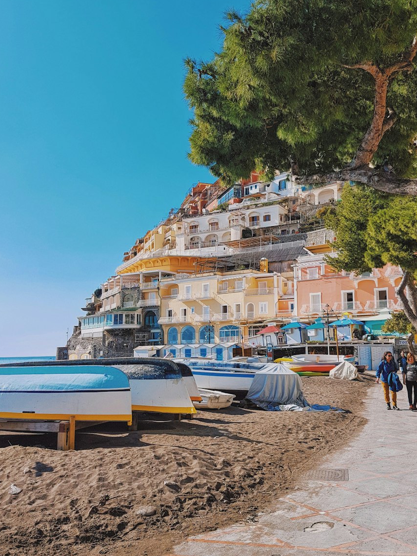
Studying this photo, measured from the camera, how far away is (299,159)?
1064 centimetres

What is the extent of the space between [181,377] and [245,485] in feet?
12.2

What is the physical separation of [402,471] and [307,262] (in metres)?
35.8

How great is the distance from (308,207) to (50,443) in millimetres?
59136

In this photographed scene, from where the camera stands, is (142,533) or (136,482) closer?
(142,533)

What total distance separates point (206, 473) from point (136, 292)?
5339 centimetres

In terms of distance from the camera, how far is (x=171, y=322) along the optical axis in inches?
2045

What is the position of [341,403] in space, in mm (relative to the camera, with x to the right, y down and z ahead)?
(3974, 3748, 13482)

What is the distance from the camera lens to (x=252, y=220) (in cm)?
6634

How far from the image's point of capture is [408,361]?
11.3 metres

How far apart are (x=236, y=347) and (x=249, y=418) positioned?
28.0 metres

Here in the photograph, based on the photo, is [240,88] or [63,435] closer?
[63,435]

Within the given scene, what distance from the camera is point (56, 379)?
7161mm

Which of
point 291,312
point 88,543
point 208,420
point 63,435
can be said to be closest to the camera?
point 88,543

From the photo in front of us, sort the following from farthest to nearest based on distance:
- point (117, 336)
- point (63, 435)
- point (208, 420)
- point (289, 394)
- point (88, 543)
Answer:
point (117, 336)
point (289, 394)
point (208, 420)
point (63, 435)
point (88, 543)

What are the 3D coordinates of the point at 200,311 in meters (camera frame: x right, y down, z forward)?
(-0.90, 3.74, 50.19)

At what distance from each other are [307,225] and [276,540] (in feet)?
195

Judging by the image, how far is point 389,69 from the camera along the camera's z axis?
8313mm

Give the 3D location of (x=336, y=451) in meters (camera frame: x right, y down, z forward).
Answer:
(1.99, 2.70, 6.96)

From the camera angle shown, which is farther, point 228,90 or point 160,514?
point 228,90

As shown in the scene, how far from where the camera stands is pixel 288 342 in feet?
117

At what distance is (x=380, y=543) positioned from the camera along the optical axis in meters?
3.33

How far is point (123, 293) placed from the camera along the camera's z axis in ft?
192
